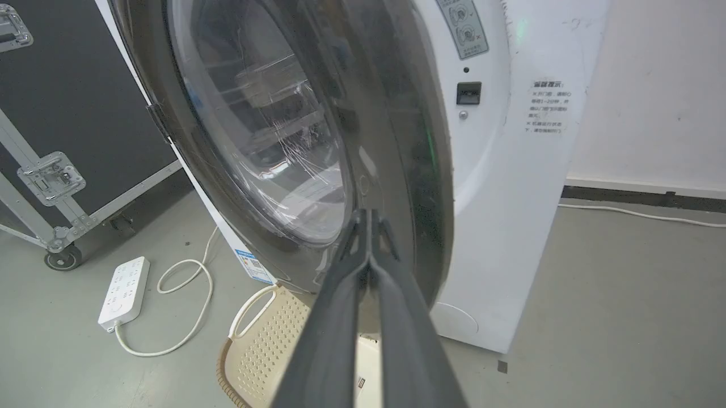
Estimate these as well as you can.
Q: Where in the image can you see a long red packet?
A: I can't spot any long red packet.
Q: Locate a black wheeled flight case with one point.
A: (57, 113)
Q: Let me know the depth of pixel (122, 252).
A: Its depth is about 973 mm.
